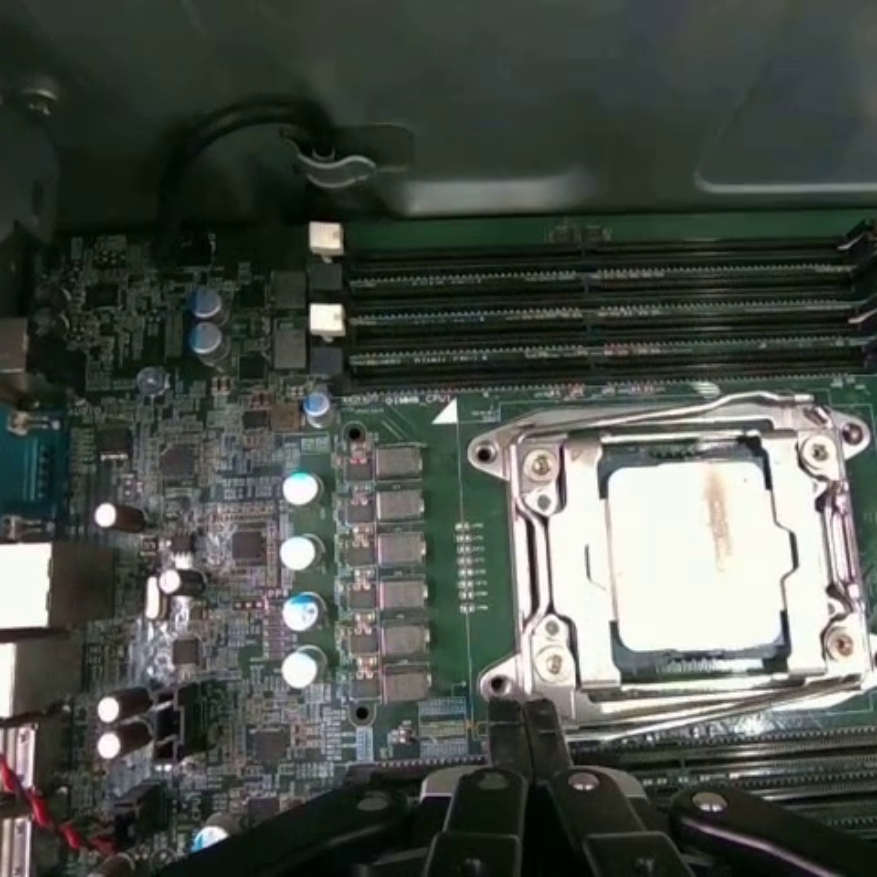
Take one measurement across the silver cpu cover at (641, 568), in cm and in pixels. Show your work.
True size ≈ 8.2 cm
Edges: (517, 579), (856, 551)
Apparent size = √((856 - 517)² + (579 - 551)²) = 340 px
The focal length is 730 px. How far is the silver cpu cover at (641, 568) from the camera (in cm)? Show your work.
Depth = focal length · true size / apparent size = 730 · 8.2 / 340 = 17.6 cm
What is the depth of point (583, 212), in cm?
19.5
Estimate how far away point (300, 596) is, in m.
0.165
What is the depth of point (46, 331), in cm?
17.5
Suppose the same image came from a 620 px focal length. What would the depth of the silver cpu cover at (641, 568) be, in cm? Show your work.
Depth = focal length · true size / apparent size = 620 · 8.2 / 340 = 15.0 cm
